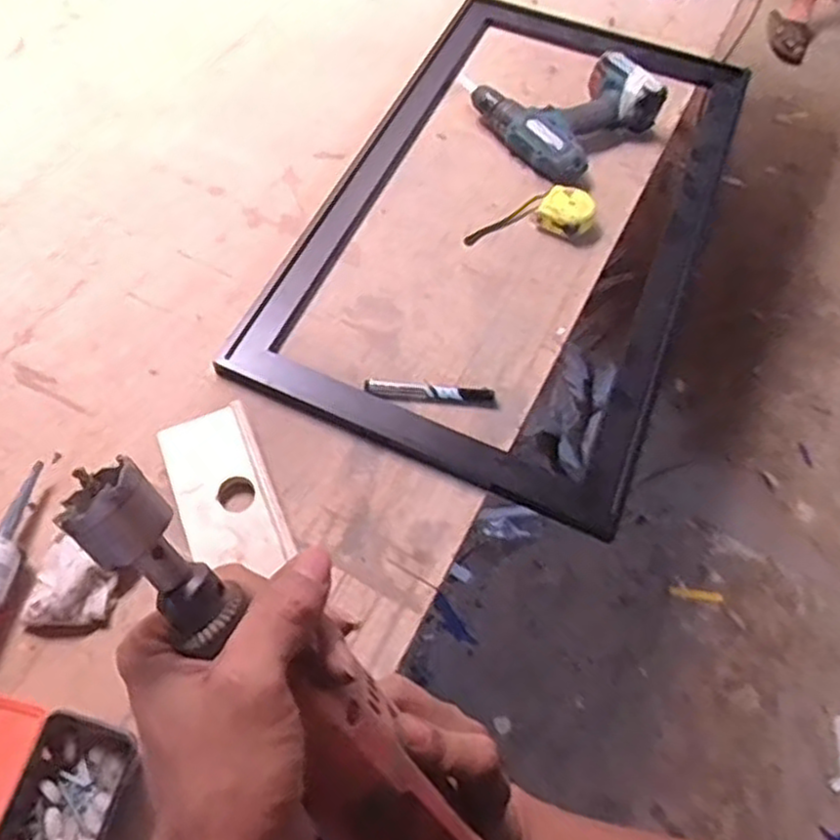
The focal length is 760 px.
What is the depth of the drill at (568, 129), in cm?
110.5
